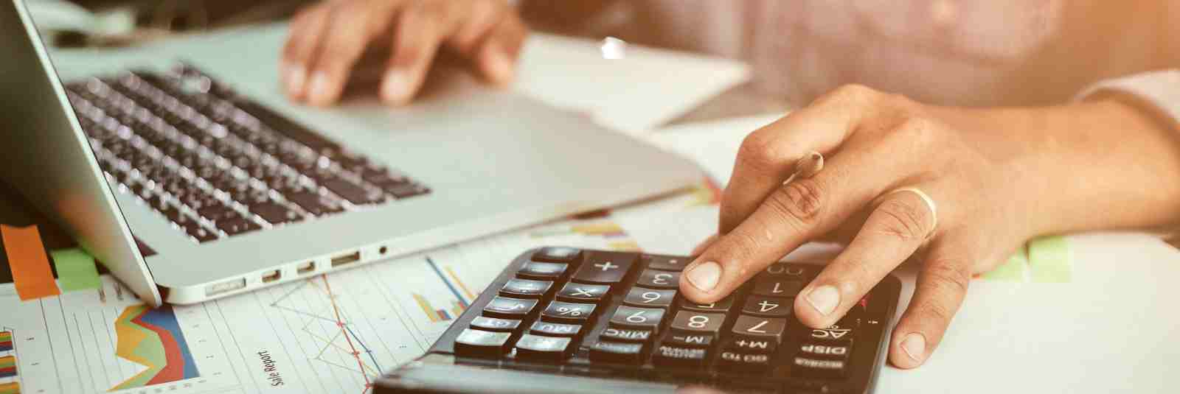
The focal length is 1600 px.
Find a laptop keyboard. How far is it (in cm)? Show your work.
Pixel: (222, 155)
Endpoints: (77, 112), (424, 194)
Span in pixels = sqrt((424 - 77)^2 + (194 - 112)^2) = 357 px
Real span ≈ 16.5 cm
Distance from the camera = focal length * real span / span in pixels = 1600 * 16.5 / 357 = 73.9 cm
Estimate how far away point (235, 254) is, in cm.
63.2
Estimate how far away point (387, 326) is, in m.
0.606
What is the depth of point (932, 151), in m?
0.640
